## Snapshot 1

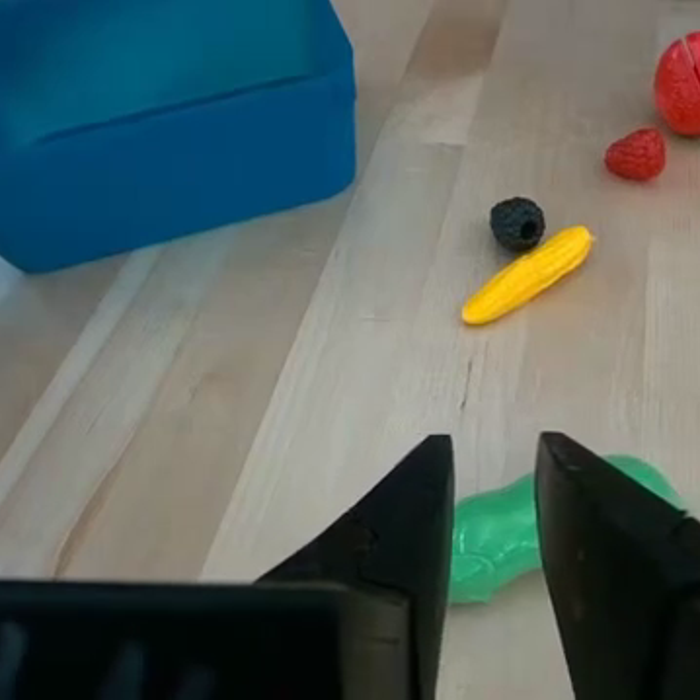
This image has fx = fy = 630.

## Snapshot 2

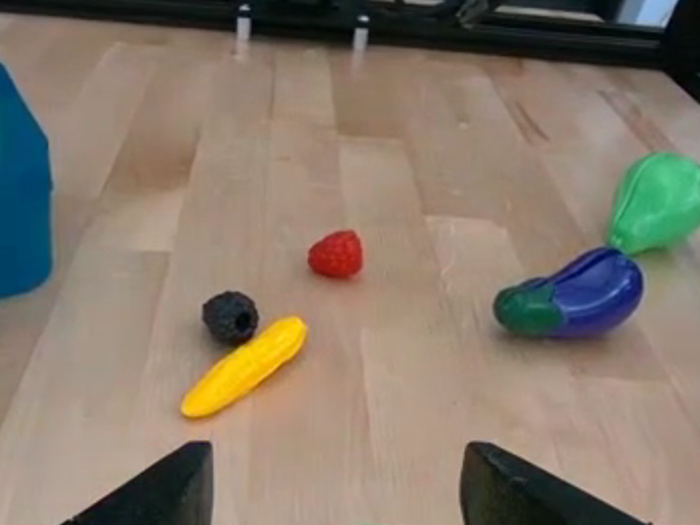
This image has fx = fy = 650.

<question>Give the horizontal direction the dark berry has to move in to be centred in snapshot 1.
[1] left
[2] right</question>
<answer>1</answer>
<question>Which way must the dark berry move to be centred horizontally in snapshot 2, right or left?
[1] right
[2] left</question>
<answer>1</answer>
